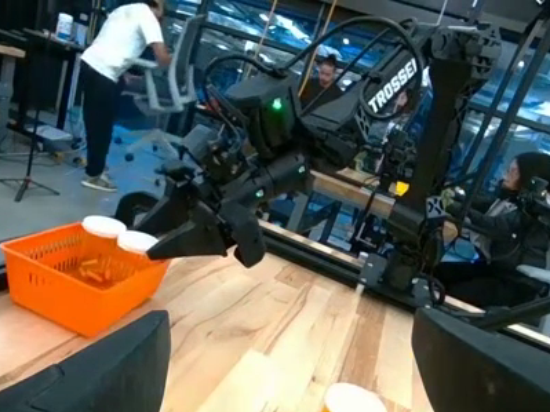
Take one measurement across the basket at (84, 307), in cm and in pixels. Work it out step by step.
Physical size ≈ 13.5 cm
Edge pixels: (3, 244), (138, 305)
Size in the image = √((138 - 3)² + (305 - 244)²) = 148 px
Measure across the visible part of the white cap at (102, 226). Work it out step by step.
Physical size ≈ 4.2 cm
Edge pixels: (82, 221), (123, 231)
Size in the image = √((123 - 82)² + (231 - 221)²) = 42 px
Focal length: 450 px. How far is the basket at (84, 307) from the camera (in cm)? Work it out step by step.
Depth = focal length · physical size / size in the image = 450 · 13.5 / 148 = 41.0 cm
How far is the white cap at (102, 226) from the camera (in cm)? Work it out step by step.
Depth = focal length · physical size / size in the image = 450 · 4.2 / 42 = 45.0 cm
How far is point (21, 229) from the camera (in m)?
2.404
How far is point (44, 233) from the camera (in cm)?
44.1
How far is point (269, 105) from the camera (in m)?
0.457
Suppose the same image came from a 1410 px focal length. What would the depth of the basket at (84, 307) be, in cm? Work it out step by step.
Depth = focal length · physical size / size in the image = 1410 · 13.5 / 148 = 128.6 cm
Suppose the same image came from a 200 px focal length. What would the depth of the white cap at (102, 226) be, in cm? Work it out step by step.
Depth = focal length · physical size / size in the image = 200 · 4.2 / 42 = 20.0 cm
